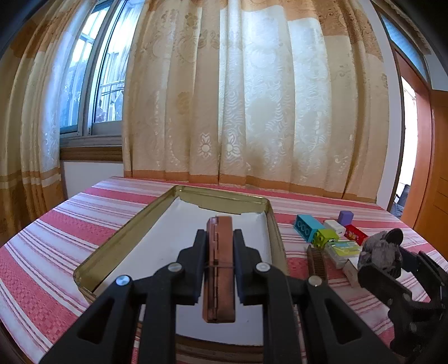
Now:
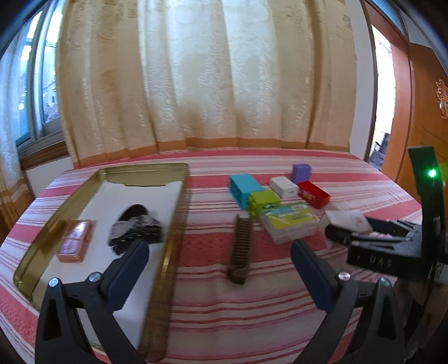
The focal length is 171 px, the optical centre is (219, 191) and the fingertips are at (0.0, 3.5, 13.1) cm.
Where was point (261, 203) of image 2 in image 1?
[327, 237]
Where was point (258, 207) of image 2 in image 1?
[324, 240]
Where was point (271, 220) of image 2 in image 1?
[336, 250]
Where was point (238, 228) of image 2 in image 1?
[312, 254]
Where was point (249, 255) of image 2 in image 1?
[326, 273]
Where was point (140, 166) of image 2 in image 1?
[218, 192]
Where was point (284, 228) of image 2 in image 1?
[346, 256]
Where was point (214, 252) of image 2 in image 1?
[297, 271]
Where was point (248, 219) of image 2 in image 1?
[317, 249]
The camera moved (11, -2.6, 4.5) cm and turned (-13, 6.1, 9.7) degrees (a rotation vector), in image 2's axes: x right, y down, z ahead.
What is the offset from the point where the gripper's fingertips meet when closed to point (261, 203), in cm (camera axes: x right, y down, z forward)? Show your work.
Same point in image 1: (327, 237)
Lens distortion: too large to triangulate
Depth by eye ≈ 23.5 cm
Right of the camera ≈ 6.0 cm
Down from the camera ≈ 1.7 cm
From the fingertips = (right, down, depth) − fingertips = (6.0, 1.7, 23.5) − (0.0, 3.5, 13.1) = (6.0, -1.8, 10.4) cm
Is that point where the fingertips would close? no
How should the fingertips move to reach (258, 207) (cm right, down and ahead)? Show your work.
Same point in image 1: (324, 240)
Lens distortion: too large to triangulate
Depth by eye ≈ 23.6 cm
Right of the camera ≈ 5.6 cm
Down from the camera ≈ 2.2 cm
From the fingertips = (right, down, depth) − fingertips = (5.6, 2.2, 23.6) − (0.0, 3.5, 13.1) = (5.6, -1.3, 10.5) cm
Is that point where the fingertips would close? no
